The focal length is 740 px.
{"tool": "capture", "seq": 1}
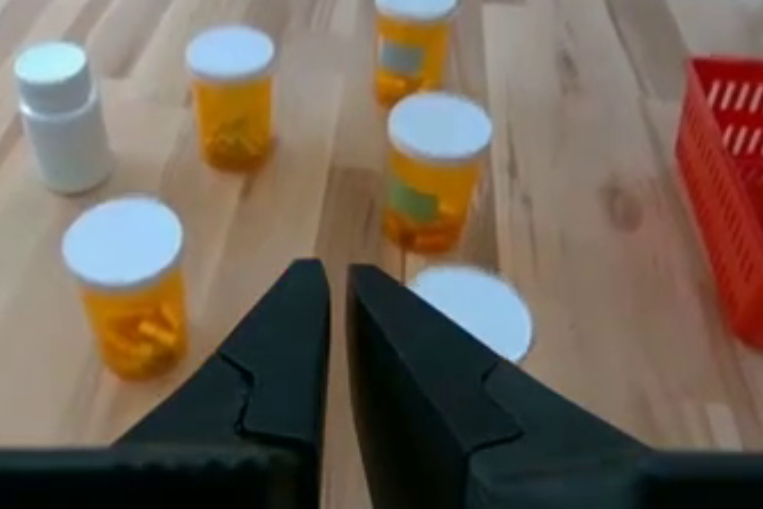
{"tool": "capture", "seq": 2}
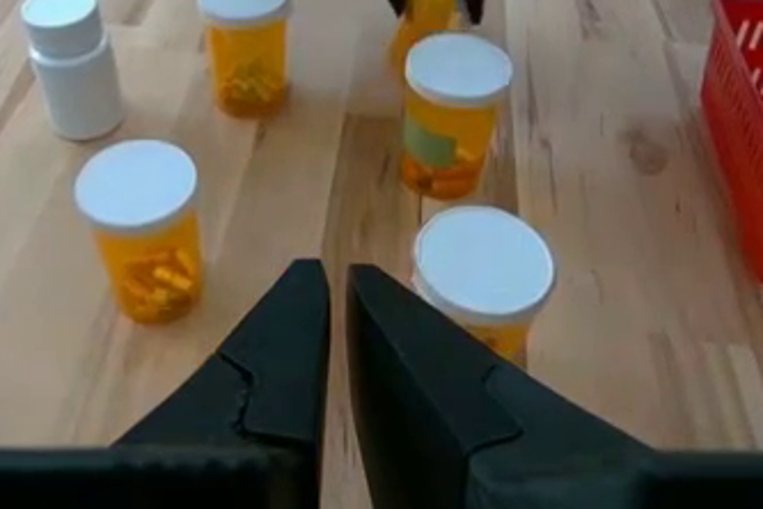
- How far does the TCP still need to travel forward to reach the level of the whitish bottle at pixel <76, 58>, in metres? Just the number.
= 0.256
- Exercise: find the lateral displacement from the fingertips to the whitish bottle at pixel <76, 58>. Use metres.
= left by 0.106
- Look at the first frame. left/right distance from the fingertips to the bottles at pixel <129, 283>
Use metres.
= left by 0.062
